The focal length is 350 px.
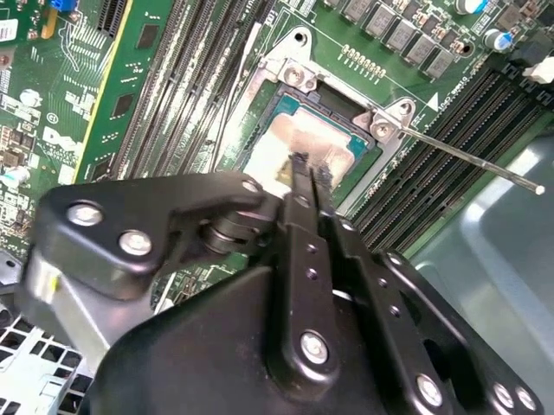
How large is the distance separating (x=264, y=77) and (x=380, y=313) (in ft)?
0.355

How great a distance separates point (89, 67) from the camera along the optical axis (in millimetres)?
148

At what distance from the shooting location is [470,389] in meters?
0.082

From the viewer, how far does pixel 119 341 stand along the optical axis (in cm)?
5.7

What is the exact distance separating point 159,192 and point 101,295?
1.17 inches

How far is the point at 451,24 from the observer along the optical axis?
136 millimetres

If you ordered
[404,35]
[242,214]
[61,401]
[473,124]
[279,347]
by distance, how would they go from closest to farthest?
1. [279,347]
2. [242,214]
3. [404,35]
4. [473,124]
5. [61,401]

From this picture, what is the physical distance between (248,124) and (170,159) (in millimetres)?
42

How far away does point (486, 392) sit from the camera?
0.255ft

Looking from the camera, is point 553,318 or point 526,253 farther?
point 526,253

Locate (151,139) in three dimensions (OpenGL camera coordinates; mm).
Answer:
(-58, 31, -161)

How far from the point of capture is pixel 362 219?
0.606ft

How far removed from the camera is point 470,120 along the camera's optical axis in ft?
0.502

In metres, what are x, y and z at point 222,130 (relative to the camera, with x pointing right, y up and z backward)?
(-0.025, 0.035, -0.159)

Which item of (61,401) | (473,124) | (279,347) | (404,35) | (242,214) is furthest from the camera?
(61,401)

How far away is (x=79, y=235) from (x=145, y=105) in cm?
10.4

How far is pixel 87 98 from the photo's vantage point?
15.5cm

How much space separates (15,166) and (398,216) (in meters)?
0.200

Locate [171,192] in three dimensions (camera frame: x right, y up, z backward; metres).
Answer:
(-0.027, 0.004, -0.090)

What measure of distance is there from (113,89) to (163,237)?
0.264 ft

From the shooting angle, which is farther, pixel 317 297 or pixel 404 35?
pixel 404 35

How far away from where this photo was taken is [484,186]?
17.5cm

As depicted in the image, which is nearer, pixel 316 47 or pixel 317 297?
pixel 317 297
